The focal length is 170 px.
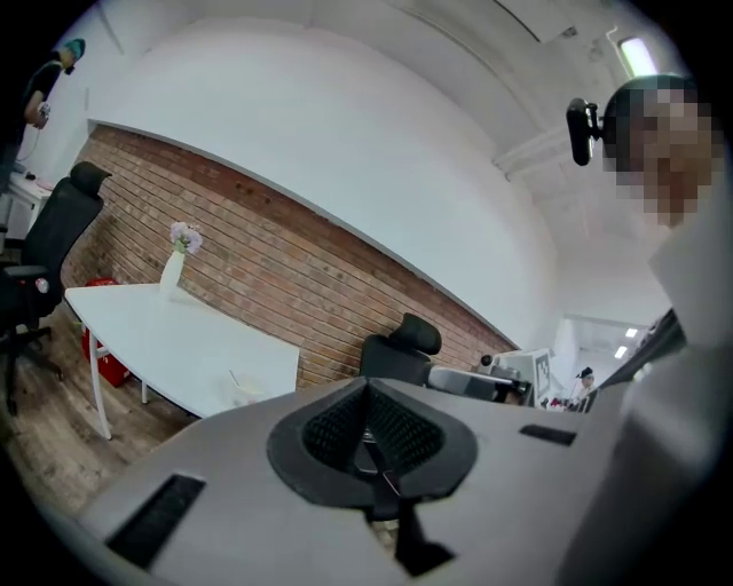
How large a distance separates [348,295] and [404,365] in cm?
53.6

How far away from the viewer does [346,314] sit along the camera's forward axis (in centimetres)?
96.4

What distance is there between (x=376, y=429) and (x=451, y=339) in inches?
53.86

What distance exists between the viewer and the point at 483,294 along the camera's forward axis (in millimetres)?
1172

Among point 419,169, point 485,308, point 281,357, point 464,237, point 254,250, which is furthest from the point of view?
point 485,308

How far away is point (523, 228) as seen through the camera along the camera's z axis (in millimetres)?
1380

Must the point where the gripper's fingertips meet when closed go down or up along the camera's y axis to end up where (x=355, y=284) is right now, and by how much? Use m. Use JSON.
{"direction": "up", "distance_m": 0.102}

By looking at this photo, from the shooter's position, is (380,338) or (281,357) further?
(380,338)

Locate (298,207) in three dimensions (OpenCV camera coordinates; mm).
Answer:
(-366, -456, 831)

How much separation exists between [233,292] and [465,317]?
159.1 centimetres

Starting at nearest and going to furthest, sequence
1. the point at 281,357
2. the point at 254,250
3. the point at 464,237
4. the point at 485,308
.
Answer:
1. the point at 281,357
2. the point at 254,250
3. the point at 464,237
4. the point at 485,308

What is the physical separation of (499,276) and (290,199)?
5.310ft

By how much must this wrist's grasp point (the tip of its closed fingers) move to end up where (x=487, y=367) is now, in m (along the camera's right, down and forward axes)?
(0.163, 0.054, 0.096)

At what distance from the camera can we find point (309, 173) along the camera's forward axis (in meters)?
0.710

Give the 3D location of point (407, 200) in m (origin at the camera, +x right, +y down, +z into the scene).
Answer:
(0.225, -0.521, 0.894)

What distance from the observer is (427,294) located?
1.141 meters

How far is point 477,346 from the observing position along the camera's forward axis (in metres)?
1.381

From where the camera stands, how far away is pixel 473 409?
6.3 centimetres

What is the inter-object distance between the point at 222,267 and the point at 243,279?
0.132m

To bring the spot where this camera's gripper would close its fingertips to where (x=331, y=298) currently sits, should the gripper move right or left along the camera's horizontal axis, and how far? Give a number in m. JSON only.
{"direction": "left", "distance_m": 0.202}

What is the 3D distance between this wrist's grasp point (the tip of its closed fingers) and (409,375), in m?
1.023

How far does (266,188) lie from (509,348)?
2.623 m

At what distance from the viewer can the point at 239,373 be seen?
44.2 centimetres

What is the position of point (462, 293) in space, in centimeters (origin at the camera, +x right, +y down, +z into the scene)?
(64.2, 0.4, 108.3)

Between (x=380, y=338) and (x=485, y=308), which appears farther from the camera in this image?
(x=485, y=308)

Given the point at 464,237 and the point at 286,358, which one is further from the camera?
the point at 464,237

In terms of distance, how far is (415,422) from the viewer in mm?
68
